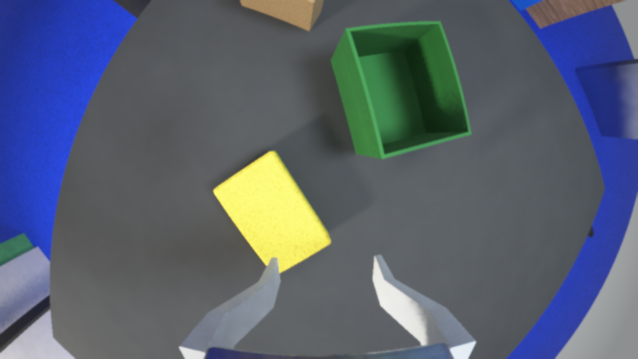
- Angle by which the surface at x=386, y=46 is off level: 90 degrees
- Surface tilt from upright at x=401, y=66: 90 degrees
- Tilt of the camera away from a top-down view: 10 degrees
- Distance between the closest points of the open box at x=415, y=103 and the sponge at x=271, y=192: 0.060 metres
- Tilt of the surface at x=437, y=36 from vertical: 1 degree
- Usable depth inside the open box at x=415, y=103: 0.068 metres
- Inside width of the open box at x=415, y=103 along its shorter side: 0.073 metres
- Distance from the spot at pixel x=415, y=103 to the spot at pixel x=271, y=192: 0.159 metres
